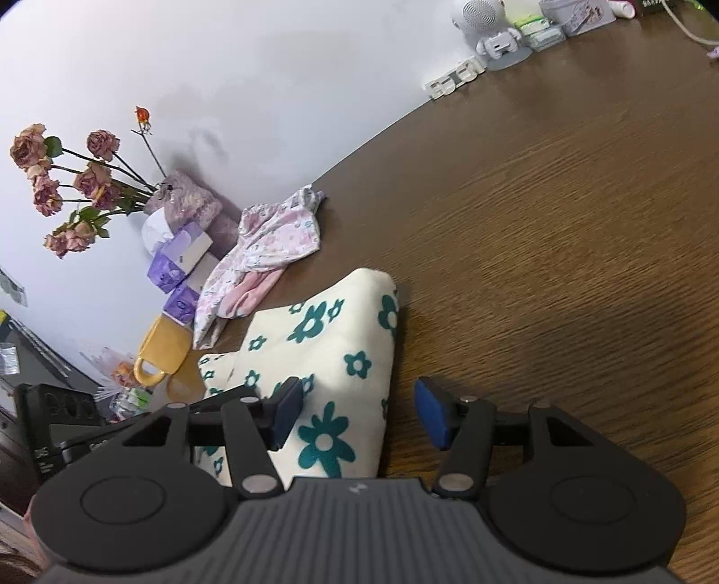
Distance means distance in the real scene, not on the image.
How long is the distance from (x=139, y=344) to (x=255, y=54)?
4.695 feet

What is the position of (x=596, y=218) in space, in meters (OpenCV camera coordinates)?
(0.132, -0.043, 0.150)

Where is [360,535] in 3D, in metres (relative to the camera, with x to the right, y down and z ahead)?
(0.000, 0.038, 0.043)

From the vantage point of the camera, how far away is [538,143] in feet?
0.746

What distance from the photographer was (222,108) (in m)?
0.559

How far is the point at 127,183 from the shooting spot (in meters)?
0.589

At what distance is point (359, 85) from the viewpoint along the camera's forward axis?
508mm

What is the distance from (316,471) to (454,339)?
99mm

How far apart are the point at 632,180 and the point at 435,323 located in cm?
15.5

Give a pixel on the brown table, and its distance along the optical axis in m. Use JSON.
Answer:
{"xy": [562, 225], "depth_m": 0.167}

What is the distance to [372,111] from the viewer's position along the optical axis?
542 mm

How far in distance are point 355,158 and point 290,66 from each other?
216 mm

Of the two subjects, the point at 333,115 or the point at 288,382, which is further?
the point at 333,115

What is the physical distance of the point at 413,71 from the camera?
0.475 meters

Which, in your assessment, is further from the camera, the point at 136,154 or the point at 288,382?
the point at 136,154

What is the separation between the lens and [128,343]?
1396 millimetres

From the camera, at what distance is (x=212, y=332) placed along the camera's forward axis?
456 mm

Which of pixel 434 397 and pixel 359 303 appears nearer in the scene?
pixel 434 397
